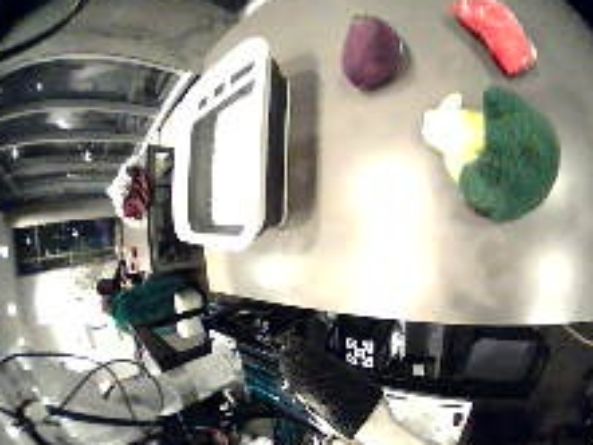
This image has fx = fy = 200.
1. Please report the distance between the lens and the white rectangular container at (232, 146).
about 0.474 meters
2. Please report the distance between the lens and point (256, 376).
about 0.385 meters
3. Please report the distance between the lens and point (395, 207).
about 0.275 meters
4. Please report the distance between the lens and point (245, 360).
about 0.407 meters
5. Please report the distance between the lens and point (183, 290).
about 1.895 meters
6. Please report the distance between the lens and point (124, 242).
about 2.223 meters
